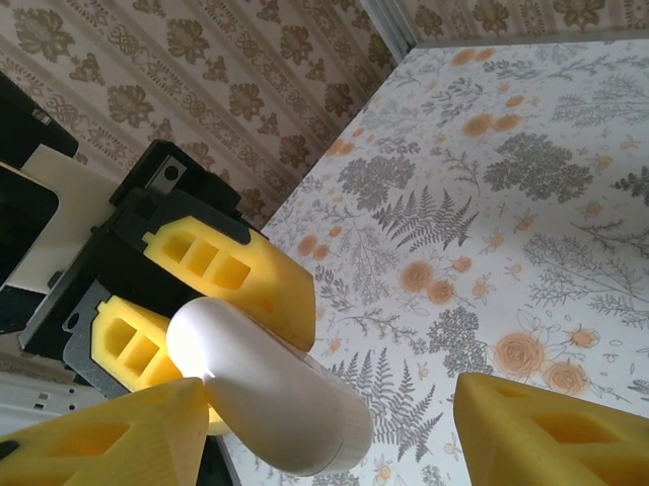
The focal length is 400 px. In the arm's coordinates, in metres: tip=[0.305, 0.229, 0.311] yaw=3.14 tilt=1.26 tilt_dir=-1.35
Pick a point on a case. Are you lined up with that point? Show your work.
Case: pixel (268, 391)
Going straight down, the gripper lands at: (332, 393)
Offset right in the picture: about -0.008 m
Offset up in the picture: about -0.002 m
Picture right, in the arm's axes = (cos(yaw), sin(yaw)) = (cos(3.14), sin(3.14)) = (-1.000, 0.002)
Picture up, in the arm's axes = (-sin(yaw), cos(yaw)) = (-0.002, -1.000)
Move = offset right * picture right + offset up * picture up = -0.008 * (-1.000, 0.002) + (-0.002) * (-0.002, -1.000) = (0.008, 0.002) m
Goal = tip + move = (0.305, 0.229) + (0.008, 0.002) = (0.313, 0.231) m
Length of the move = sqrt(0.008^2 + 0.002^2) = 0.008 m
Lined up (within 0.02 m)? 0.008 < 0.02, so yes
